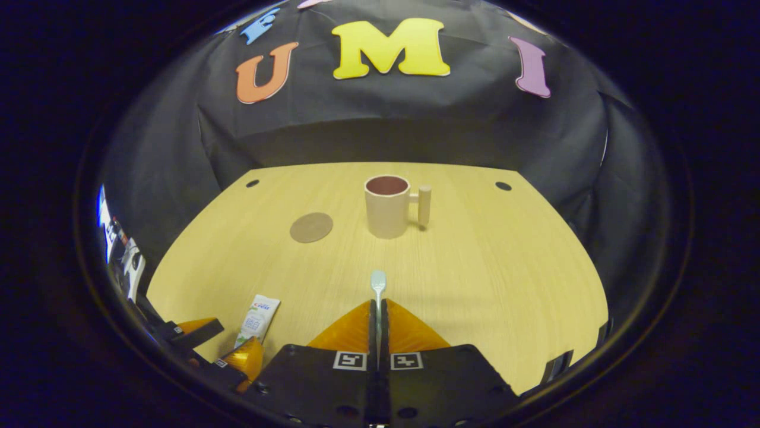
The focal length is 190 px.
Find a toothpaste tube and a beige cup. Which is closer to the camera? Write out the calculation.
Toothpaste tube: at (265, 305), depth ≈ 20.8 cm
Beige cup: at (389, 198), depth ≈ 27.3 cm
Depths: 20.8 < 27.3
Answer: toothpaste tube
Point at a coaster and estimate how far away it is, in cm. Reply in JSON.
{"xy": [310, 229], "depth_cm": 35.1}
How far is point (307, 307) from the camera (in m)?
0.221
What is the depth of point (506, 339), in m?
0.161
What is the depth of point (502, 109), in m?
0.412
